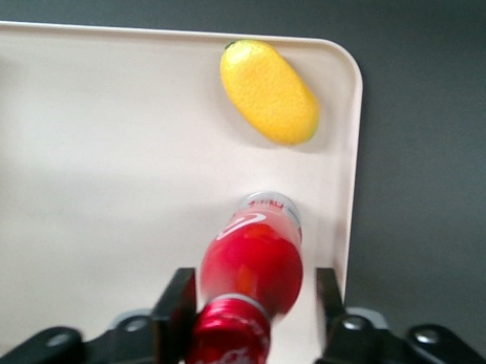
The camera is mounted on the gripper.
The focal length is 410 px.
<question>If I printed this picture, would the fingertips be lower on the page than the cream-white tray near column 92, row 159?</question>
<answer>yes</answer>
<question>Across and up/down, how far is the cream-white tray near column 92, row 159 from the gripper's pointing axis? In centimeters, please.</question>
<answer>left: 13.7 and up: 2.3</answer>
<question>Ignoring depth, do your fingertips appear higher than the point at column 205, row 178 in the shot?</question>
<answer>no</answer>
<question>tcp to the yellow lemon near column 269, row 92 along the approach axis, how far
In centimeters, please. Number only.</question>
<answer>11.9</answer>
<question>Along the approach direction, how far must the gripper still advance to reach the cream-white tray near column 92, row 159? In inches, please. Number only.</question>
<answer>6.7</answer>
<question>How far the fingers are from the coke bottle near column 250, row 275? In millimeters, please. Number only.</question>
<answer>5</answer>
